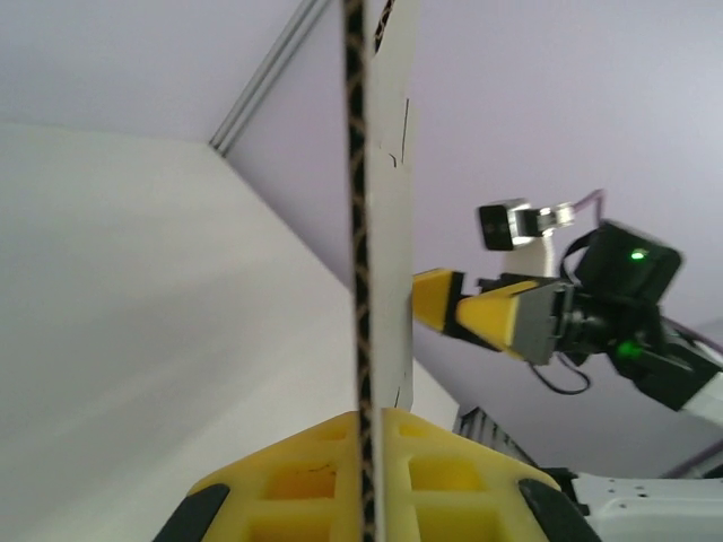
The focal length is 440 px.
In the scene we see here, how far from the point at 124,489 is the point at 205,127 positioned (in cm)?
69.7

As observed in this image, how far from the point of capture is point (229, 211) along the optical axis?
2.529 ft

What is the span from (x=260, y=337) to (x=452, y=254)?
376mm

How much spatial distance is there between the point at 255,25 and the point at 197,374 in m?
0.603

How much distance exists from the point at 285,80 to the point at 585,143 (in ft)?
1.778

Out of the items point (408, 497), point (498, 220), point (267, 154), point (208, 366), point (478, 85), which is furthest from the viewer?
point (267, 154)

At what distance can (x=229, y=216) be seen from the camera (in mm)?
757

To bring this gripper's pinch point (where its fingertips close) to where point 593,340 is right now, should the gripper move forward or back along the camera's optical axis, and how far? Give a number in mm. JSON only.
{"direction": "forward", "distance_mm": 244}

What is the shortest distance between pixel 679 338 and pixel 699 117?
43.5 cm

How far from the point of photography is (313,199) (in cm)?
86.4

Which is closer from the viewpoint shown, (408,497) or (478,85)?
(408,497)

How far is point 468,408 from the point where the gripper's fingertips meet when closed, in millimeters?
816

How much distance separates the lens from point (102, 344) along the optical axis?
1.360ft

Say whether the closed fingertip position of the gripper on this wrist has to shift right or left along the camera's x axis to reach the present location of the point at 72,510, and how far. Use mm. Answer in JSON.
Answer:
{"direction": "left", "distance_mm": 201}

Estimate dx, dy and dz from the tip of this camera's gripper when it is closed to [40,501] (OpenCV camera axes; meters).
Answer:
(-0.218, 0.122, 0.205)

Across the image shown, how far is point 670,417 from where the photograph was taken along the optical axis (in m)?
0.735

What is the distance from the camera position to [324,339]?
2.235ft

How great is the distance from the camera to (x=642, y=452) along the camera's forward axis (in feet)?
2.493

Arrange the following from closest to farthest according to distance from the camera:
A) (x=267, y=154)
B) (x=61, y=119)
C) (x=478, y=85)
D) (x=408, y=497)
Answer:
(x=408, y=497)
(x=61, y=119)
(x=478, y=85)
(x=267, y=154)

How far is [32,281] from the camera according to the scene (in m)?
0.412

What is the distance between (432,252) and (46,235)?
22.36 inches

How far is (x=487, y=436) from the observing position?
79.8 centimetres

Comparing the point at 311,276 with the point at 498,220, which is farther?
the point at 311,276

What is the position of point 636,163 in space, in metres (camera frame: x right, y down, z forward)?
(0.419, -0.162, 0.661)

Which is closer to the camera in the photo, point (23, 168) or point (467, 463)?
point (467, 463)

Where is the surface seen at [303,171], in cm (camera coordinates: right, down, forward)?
(-10.7, -19.4, 86.0)

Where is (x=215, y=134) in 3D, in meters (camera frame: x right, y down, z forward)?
(-0.292, -0.278, 0.901)
